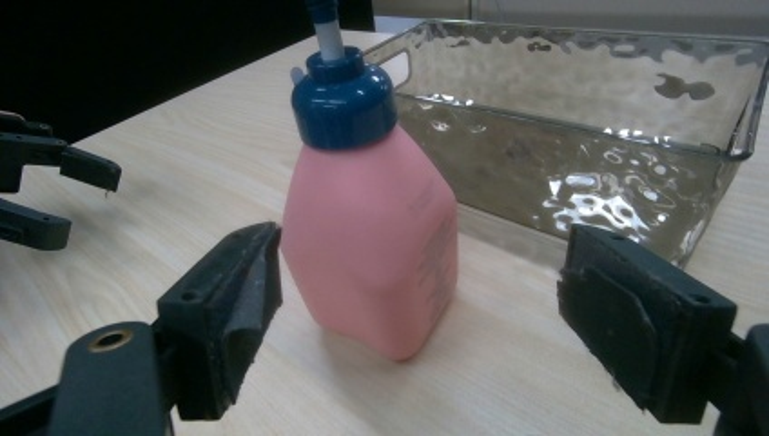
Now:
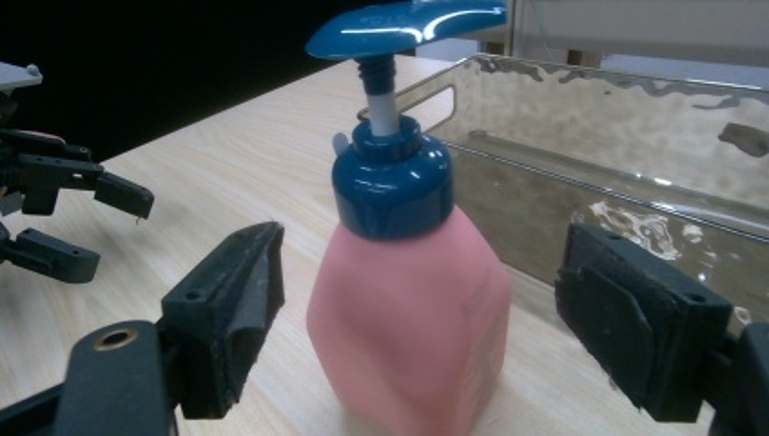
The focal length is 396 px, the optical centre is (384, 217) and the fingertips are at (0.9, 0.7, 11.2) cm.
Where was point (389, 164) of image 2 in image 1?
[338, 84]
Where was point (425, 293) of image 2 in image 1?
[376, 194]
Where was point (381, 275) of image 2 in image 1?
[339, 182]
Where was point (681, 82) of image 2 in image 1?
[604, 33]
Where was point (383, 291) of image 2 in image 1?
[341, 196]
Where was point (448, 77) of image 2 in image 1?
[402, 42]
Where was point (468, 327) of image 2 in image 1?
[416, 225]
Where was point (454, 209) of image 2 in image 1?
[396, 126]
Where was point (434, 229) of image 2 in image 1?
[380, 141]
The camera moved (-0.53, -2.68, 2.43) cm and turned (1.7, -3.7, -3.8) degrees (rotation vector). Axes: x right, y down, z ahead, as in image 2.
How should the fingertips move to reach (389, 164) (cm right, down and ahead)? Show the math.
In image 1: (338, 84)
Lens distortion: small
Corrected for the turn = (338, 84) rotated by (-1.7, 3.7, 3.8) degrees = (372, 96)
Parallax in y = 96 - 164 = -68 px
Pixels from centre = 96 - 217 = -121 px
Depth = (focal length * move down - pixels from centre * move ahead) / parallax = (396 * (-2.68) - (-121) * 2.43) / (-68) = (-1061.28 - (-294.03)) / (-68) = -767.25 / (-68) = 11.3 cm
Right of the camera = (x - centre x) * depth / focal length = (389 - 384) * 11.3 / 396 = 0.1 cm
Down from the camera = (y - centre y) * depth / focal length = (164 - 217) * 11.3 / 396 = -1.5 cm
From the fingertips = (right, down, depth) - fingertips = (0.1, -1.5, 11.3) - (0.9, 0.7, 11.2) = (-0.8, -2.2, 0.1) cm
Between the fingers? no
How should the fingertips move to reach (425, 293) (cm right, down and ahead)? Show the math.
In image 1: (376, 194)
Lens distortion: small
Corrected for the turn = (376, 194) rotated by (-1.7, 3.7, 3.8) degrees = (403, 206)
Parallax in y = 206 - 293 = -87 px
Pixels from centre = 206 - 217 = -11 px
Depth = (focal length * move down - pixels from centre * move ahead) / parallax = (396 * (-2.68) - (-11) * 2.43) / (-87) = (-1061.28 - (-26.73)) / (-87) = -1034.55 / (-87) = 11.9 cm
Right of the camera = (x - centre x) * depth / focal length = (425 - 384) * 11.9 / 396 = 1.2 cm
Down from the camera = (y - centre y) * depth / focal length = (293 - 217) * 11.9 / 396 = 2.3 cm
From the fingertips = (right, down, depth) - fingertips = (1.2, 2.3, 11.9) - (0.9, 0.7, 11.2) = (0.3, 1.6, 0.7) cm
Between the fingers? maybe
